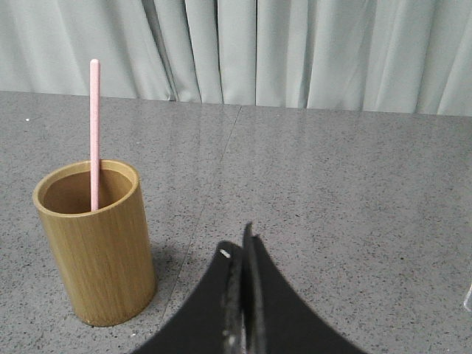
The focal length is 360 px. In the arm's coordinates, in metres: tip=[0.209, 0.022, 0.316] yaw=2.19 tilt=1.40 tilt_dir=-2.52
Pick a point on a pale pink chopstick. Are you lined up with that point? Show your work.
Pale pink chopstick: at (94, 63)
Spot straight below the gripper: below the image
Offset right in the image: about -0.121 m
Offset up in the image: about 0.230 m
Image right, in the arm's axes = (cos(yaw), sin(yaw)) = (cos(2.19), sin(2.19)) = (-0.580, 0.814)
Image up, in the arm's axes = (-sin(yaw), cos(yaw)) = (-0.814, -0.580)
Move = offset right * image right + offset up * image up = -0.121 * (-0.580, 0.814) + 0.230 * (-0.814, -0.580) = (-0.117, -0.232) m
New position = tip + move = (0.209, 0.022) + (-0.117, -0.232) = (0.092, -0.210) m
Distance to move = sqrt((-0.117)^2 + (-0.232)^2) = 0.260 m
Lined up (within 0.02 m)? 0.260 >= 0.02, so no
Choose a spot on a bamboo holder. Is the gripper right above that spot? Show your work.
Bamboo holder: at (100, 248)
Spot straight below the gripper: below the image
Offset right in the image: about -0.112 m
Offset up in the image: about 0.131 m
Image right, in the arm's axes = (cos(yaw), sin(yaw)) = (cos(2.19), sin(2.19)) = (-0.580, 0.814)
Image up, in the arm's axes = (-sin(yaw), cos(yaw)) = (-0.814, -0.580)
Move = offset right * image right + offset up * image up = -0.112 * (-0.580, 0.814) + 0.131 * (-0.814, -0.580) = (-0.042, -0.167) m
New position = tip + move = (0.209, 0.022) + (-0.042, -0.167) = (0.167, -0.145) m
Distance to move = sqrt((-0.042)^2 + (-0.167)^2) = 0.172 m
Lined up (within 0.02 m)? 0.172 >= 0.02, so no
